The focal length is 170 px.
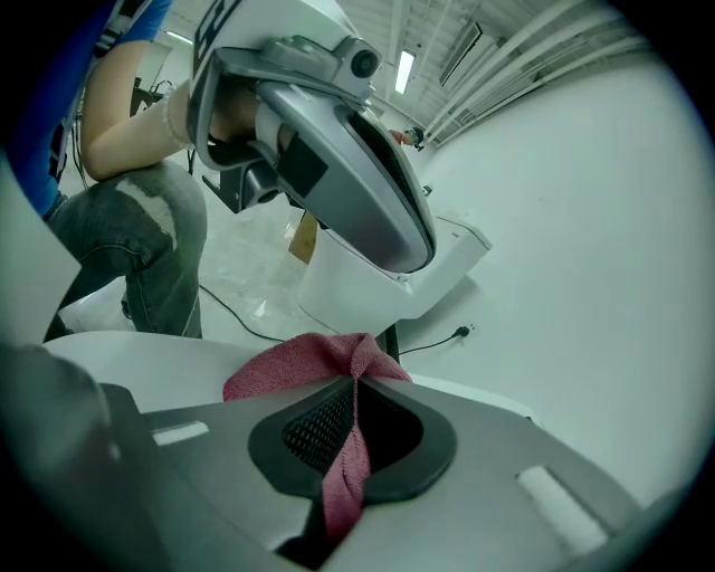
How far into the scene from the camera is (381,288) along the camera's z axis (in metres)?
0.621

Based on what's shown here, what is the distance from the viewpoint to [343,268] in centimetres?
60.3

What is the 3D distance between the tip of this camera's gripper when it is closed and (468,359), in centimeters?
55.4

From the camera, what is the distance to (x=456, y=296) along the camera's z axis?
68.3 centimetres

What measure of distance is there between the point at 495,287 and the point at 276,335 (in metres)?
0.849

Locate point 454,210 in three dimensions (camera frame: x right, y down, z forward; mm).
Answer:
(728, -589, 1109)

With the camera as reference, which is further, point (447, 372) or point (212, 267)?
point (212, 267)

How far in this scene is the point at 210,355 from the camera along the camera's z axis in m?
0.081

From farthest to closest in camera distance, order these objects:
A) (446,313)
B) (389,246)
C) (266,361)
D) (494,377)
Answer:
(446,313) > (494,377) > (266,361) > (389,246)

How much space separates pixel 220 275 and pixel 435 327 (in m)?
0.975

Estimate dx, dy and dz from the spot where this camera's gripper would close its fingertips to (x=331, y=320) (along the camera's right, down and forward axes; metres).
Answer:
(-0.114, 0.092, 0.642)

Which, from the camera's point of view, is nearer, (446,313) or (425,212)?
(425,212)

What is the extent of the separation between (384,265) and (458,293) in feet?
2.436

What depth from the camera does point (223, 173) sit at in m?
0.087

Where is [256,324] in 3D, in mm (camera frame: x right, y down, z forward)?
(-392, 140, 584)

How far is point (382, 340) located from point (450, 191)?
146.2cm

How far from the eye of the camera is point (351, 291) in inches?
25.53

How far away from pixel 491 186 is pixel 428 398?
131.2cm

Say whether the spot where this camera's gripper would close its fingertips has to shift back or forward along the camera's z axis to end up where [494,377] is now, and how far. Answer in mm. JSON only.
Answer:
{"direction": "forward", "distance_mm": 261}

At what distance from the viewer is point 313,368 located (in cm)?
11.3

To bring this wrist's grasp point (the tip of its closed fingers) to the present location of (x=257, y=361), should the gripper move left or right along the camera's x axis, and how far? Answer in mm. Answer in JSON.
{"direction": "left", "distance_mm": 66}

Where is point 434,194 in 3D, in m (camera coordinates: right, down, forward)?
(0.879, -1.081, 1.707)

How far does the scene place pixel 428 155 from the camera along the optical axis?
3.079 metres

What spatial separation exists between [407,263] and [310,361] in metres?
0.096

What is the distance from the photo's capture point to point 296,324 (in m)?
0.691

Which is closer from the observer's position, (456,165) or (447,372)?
(447,372)

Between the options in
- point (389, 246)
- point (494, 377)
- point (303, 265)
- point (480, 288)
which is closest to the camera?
point (389, 246)
